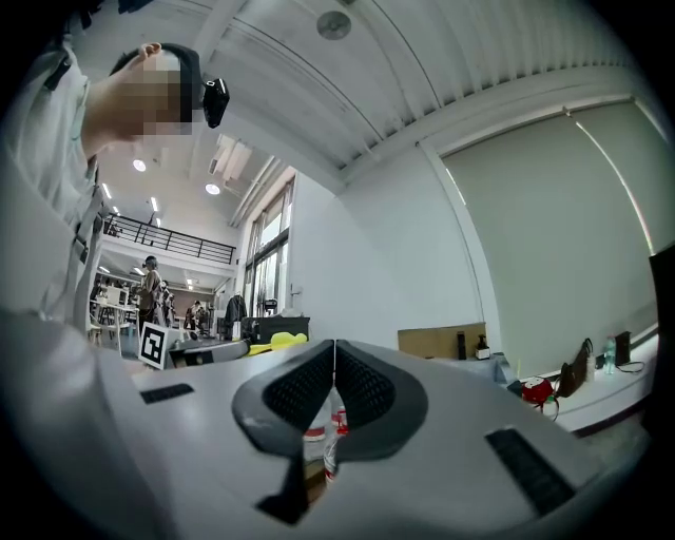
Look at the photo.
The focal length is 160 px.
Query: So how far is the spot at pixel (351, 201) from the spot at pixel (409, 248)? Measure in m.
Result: 0.943 m
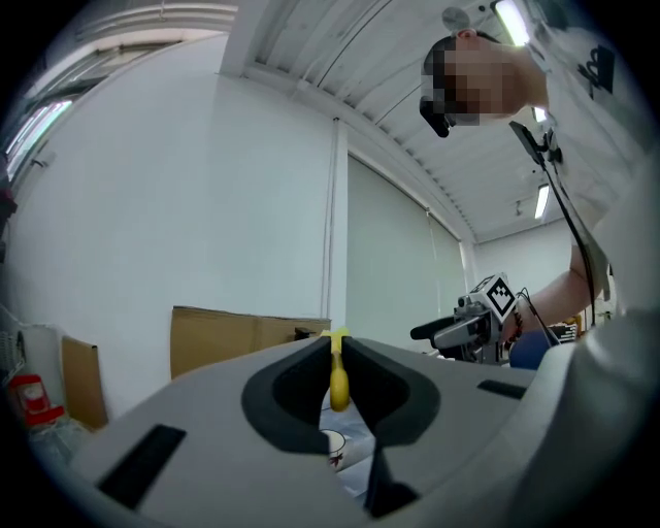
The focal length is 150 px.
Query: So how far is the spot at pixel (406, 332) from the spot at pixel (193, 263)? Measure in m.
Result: 1.685 m
